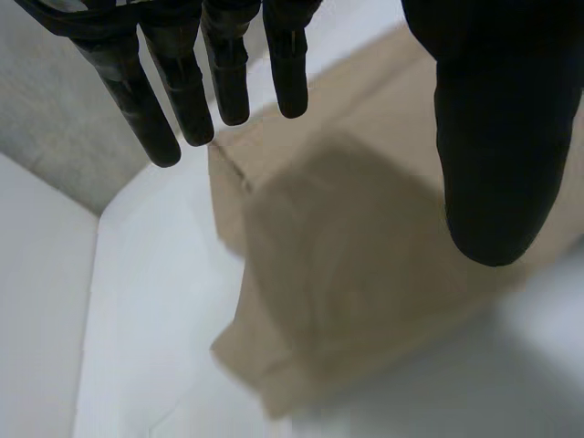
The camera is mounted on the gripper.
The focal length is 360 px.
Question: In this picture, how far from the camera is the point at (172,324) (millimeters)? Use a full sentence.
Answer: As far as I can tell, the point at (172,324) is 328 millimeters from the camera.

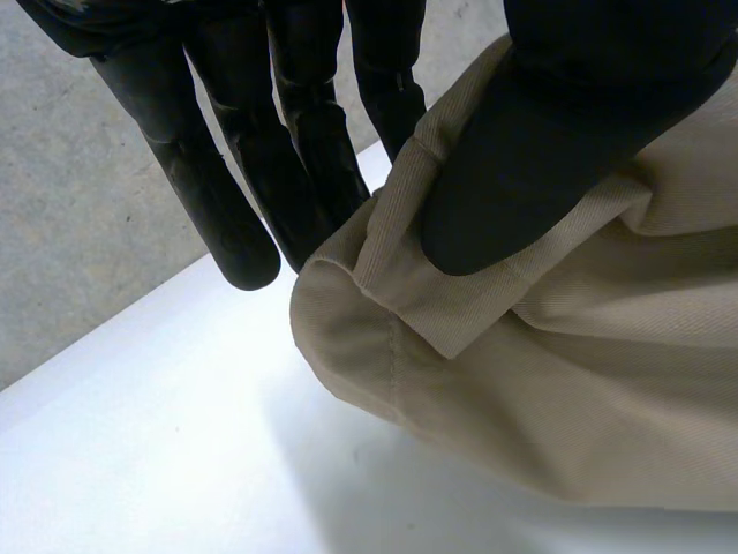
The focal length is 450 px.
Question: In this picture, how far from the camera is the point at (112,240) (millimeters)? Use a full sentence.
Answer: As far as I can tell, the point at (112,240) is 607 millimeters from the camera.

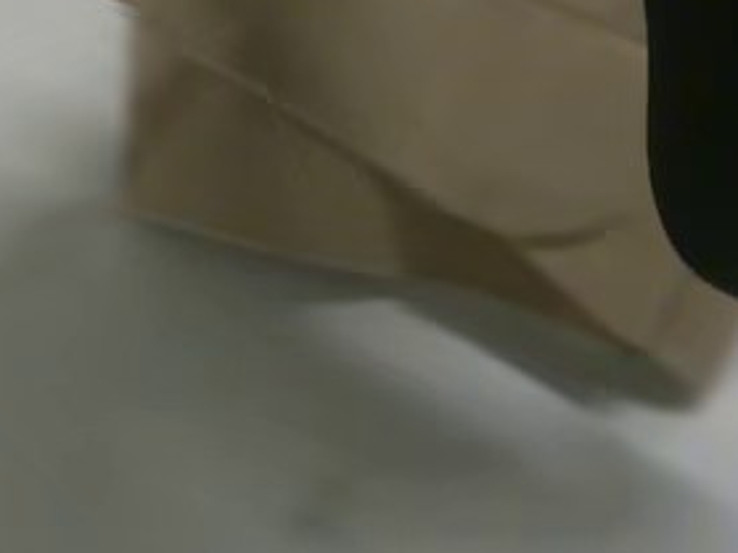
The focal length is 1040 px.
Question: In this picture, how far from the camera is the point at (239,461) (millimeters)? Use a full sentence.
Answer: As far as I can tell, the point at (239,461) is 260 millimeters from the camera.

